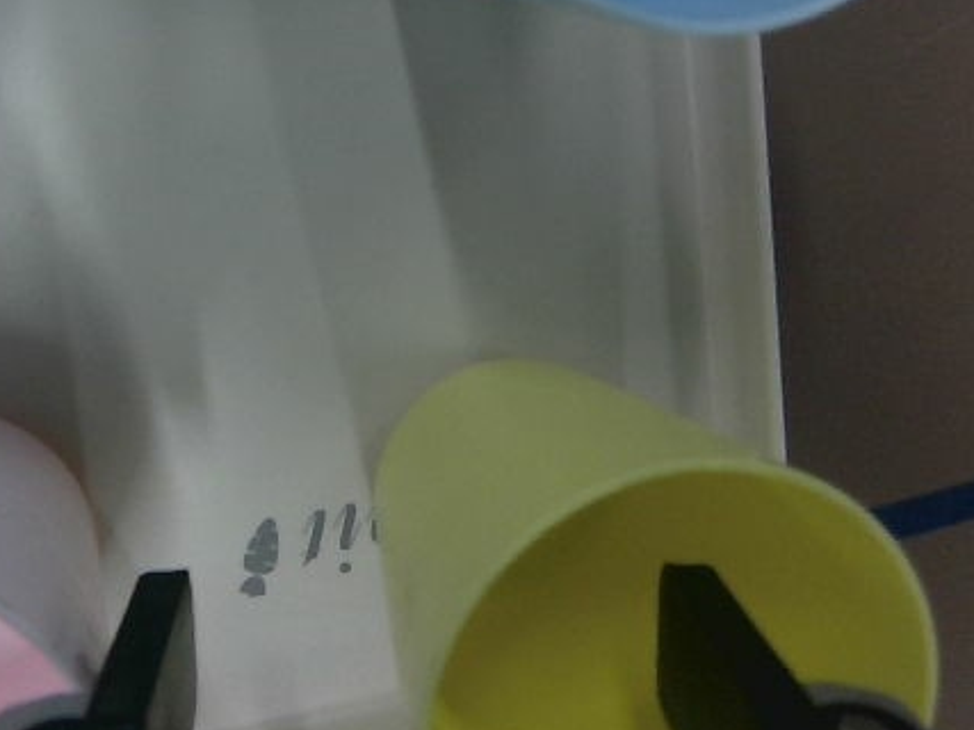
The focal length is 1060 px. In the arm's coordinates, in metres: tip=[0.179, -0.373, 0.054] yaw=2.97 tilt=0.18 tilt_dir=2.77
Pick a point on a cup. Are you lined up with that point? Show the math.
Cup: at (541, 493)
Going straight down, the gripper lands at: (423, 613)
Error right in the picture ≈ 0.013 m
Error up in the picture ≈ 0.024 m
Picture right, in the arm's axes = (cos(yaw), sin(yaw)) = (cos(2.97), sin(2.97)) = (-0.985, 0.171)
Picture up, in the arm's axes = (-sin(yaw), cos(yaw)) = (-0.171, -0.985)
Move = error right · picture right + error up · picture up = 0.013 · (-0.985, 0.171) + 0.024 · (-0.171, -0.985) = (-0.017, -0.021) m
Target = tip + move = (0.179, -0.373) + (-0.017, -0.021) = (0.162, -0.394) m
Distance to move = √((-0.017)² + (-0.021)²) = 0.027 m
Lined up (within 0.02 m)? 0.027 ≥ 0.02, so no
